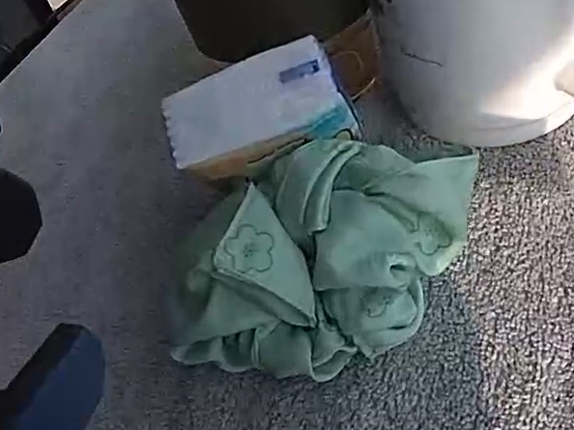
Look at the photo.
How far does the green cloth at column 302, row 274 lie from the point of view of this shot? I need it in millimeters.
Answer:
156 mm
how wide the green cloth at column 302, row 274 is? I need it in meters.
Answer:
0.079 m
